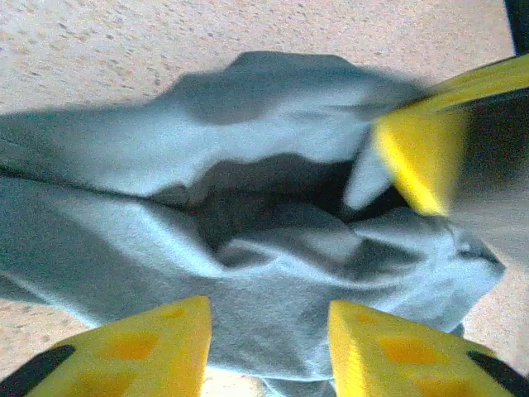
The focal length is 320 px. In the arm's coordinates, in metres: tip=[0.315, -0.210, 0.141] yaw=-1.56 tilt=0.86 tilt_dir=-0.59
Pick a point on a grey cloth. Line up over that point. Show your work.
Grey cloth: pixel (169, 171)
Going straight down, the gripper lands at: (173, 292)
Offset right in the picture ~ -0.011 m
Offset up in the picture ~ 0.058 m
Picture right, in the arm's axes = (cos(yaw), sin(yaw)) = (cos(-1.56), sin(-1.56)) = (0.011, -1.000)
Picture up, in the arm's axes = (-sin(yaw), cos(yaw)) = (1.000, 0.011)
Move = offset right * picture right + offset up * picture up = -0.011 * (0.011, -1.000) + 0.058 * (1.000, 0.011) = (0.058, 0.012) m
Target = tip + move = (0.315, -0.210) + (0.058, 0.012) = (0.373, -0.198) m
Length of the move = sqrt(0.058**2 + 0.012**2) = 0.059 m
Lined up to begin with (within 0.02 m)? 0.059 >= 0.02, so no
